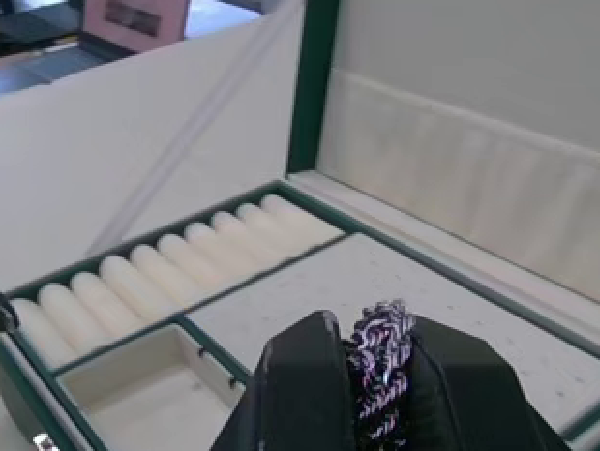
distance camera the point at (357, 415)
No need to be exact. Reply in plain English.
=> Looks like 9 cm.
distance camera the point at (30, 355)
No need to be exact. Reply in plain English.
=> Looks like 29 cm.
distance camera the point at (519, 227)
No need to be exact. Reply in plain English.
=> Looks like 31 cm.
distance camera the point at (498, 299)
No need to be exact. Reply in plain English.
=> Looks like 28 cm.
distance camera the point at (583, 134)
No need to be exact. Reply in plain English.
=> Looks like 28 cm.
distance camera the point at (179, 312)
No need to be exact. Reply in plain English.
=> Looks like 30 cm.
